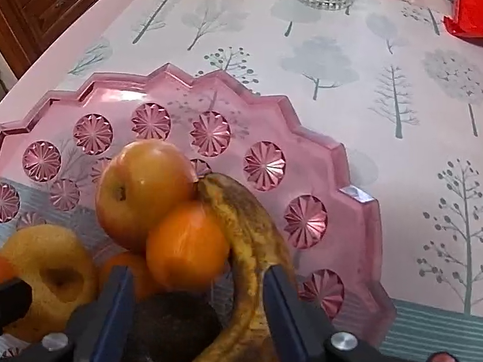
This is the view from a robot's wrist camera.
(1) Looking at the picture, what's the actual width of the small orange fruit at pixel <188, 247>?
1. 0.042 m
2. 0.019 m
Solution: 1.
